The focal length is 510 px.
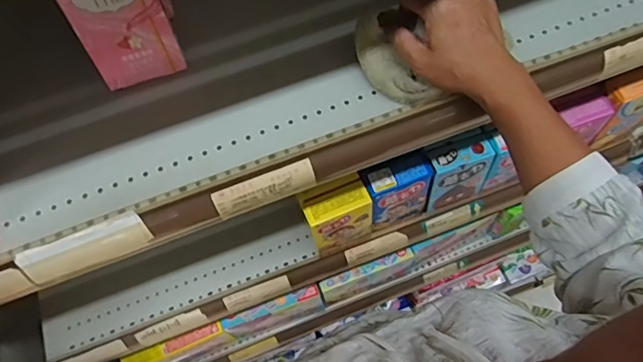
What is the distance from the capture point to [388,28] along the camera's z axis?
504 millimetres

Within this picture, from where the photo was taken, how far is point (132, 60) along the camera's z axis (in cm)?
52.5

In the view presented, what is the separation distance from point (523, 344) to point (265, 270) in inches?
19.22

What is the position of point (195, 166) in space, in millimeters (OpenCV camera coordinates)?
(-122, -13, 502)

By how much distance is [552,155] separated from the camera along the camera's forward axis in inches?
18.19

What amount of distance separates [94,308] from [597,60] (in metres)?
0.741

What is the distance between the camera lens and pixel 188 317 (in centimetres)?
74.5

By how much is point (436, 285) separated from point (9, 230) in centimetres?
94.3

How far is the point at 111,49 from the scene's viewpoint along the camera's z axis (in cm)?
51.4

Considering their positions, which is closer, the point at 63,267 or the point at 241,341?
the point at 63,267

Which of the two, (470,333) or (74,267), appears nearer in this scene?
(470,333)

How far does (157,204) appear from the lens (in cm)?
48.2

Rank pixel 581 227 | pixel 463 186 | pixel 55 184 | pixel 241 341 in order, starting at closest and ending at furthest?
pixel 581 227, pixel 55 184, pixel 463 186, pixel 241 341

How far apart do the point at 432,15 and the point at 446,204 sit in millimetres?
375

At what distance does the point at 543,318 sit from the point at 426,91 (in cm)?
23.3

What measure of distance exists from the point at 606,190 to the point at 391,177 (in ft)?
0.880

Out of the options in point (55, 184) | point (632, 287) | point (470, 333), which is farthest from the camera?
point (55, 184)

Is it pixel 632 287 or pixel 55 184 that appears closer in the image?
pixel 632 287

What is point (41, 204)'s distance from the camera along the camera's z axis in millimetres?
495

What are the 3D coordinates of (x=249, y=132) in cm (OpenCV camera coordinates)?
(-7.1, -4.7, 51.4)

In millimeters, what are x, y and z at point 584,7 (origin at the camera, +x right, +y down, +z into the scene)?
(287, -188, 558)

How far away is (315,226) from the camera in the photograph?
644 millimetres

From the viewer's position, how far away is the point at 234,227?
0.767 metres
